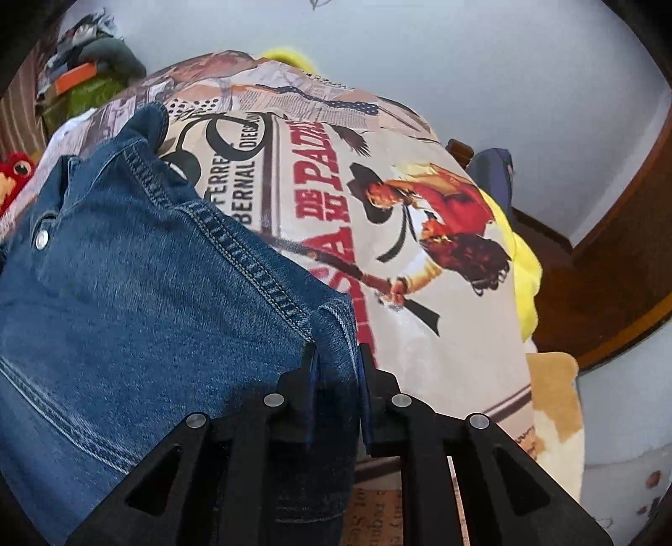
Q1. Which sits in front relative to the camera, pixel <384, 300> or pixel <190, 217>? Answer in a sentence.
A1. The nearer one is pixel <190, 217>.

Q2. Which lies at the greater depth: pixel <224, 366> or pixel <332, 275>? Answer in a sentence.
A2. That would be pixel <332, 275>.

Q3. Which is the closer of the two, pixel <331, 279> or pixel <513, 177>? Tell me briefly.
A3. Closer: pixel <331, 279>

